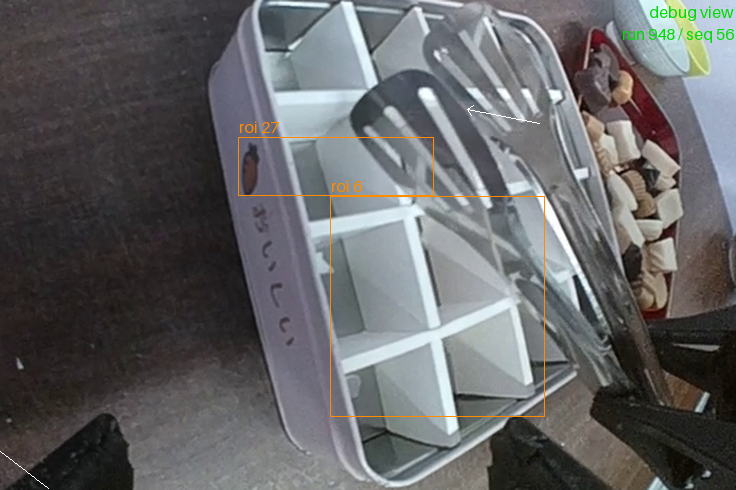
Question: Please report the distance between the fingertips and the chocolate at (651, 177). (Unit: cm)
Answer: Close to 36.7 centimeters.

